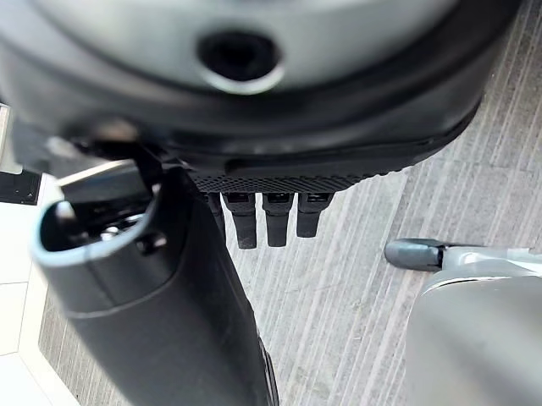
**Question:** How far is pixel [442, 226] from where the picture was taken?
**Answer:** 54.9 cm

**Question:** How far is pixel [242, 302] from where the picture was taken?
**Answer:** 7.7 cm

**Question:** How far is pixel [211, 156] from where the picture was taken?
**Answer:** 6.4 cm

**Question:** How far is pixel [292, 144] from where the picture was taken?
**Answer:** 6.1 cm

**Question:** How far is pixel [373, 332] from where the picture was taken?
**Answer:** 60.4 cm

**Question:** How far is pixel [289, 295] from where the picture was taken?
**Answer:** 70.7 cm

